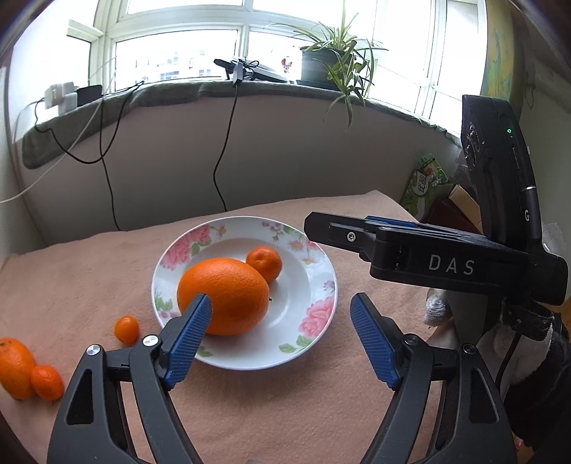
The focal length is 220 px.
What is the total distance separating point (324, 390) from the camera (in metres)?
0.15

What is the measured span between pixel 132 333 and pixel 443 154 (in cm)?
110.3

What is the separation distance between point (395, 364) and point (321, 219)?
0.295ft

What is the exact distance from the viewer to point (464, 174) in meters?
0.82

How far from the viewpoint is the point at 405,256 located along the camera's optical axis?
7.4 centimetres

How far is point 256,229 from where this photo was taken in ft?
0.87

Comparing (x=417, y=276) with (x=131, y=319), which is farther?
(x=131, y=319)

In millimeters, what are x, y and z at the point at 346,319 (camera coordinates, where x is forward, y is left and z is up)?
(210, -67, -86)

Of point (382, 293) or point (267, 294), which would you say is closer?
point (267, 294)

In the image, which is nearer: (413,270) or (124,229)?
(413,270)

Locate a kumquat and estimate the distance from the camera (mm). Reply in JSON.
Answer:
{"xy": [127, 328], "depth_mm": 153}

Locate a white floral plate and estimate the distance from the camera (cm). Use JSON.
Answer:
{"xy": [318, 286], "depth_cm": 21.3}

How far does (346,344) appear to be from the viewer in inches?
7.39

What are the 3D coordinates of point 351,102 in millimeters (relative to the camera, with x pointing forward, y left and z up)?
(438, -169, 325)

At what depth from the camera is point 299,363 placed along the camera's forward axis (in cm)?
17.0

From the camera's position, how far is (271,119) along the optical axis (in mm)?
401

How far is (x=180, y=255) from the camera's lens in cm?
22.1

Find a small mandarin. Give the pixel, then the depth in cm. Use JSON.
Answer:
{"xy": [265, 263], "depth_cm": 21.5}

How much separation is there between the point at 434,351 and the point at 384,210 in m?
0.37

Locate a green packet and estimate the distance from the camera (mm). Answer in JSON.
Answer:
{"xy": [423, 182], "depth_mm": 668}

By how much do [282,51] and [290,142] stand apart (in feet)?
3.03
